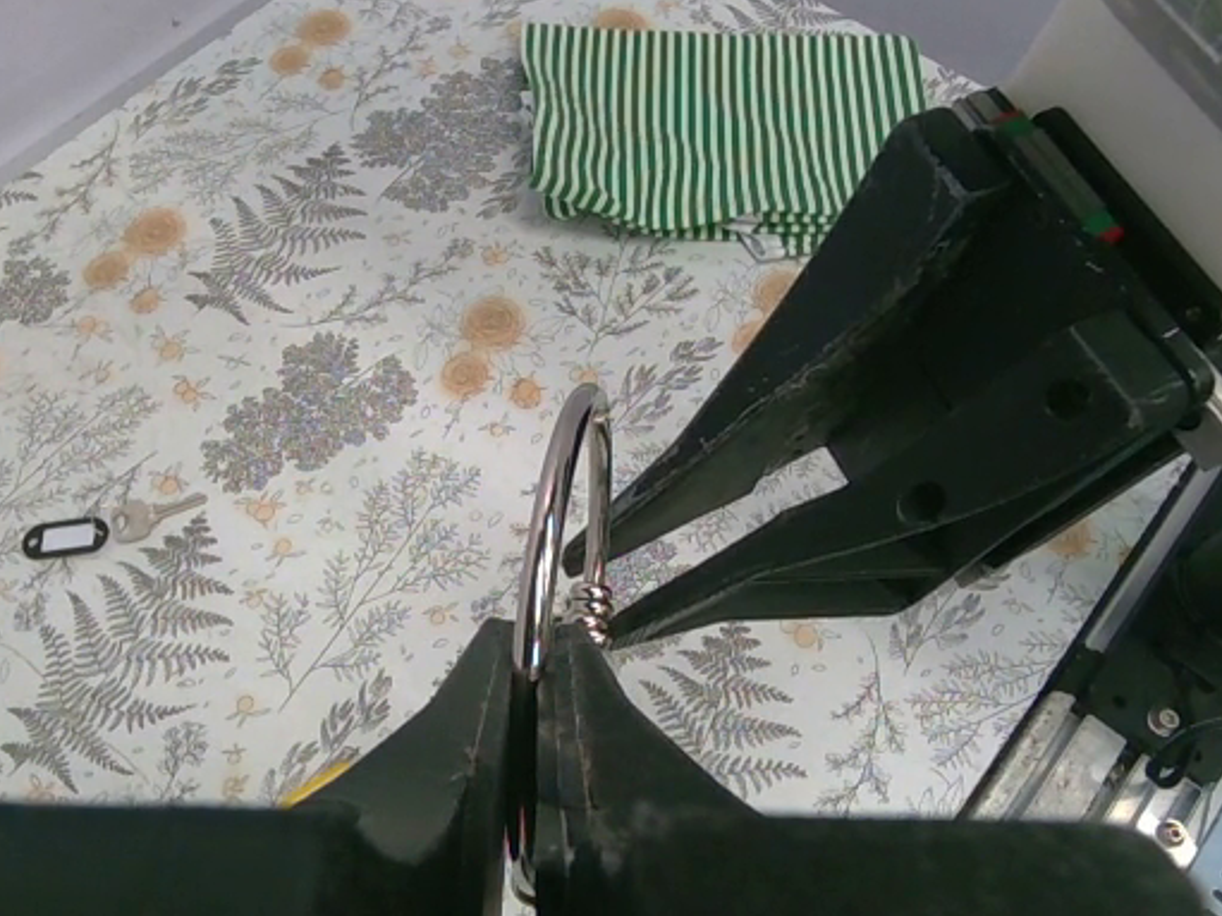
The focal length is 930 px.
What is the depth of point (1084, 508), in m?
0.19
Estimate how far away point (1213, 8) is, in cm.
11.5
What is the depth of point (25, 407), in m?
0.55
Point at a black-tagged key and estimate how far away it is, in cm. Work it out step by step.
Position in the image: (80, 536)
Edge pixels: (22, 545), (109, 531)
Apparent size = √((109 - 22)² + (545 - 531)²) = 88 px
Physical size ≈ 5.0 cm
Distance from the camera = focal length × physical size / apparent size = 930 × 5.0 / 88 = 52.8 cm
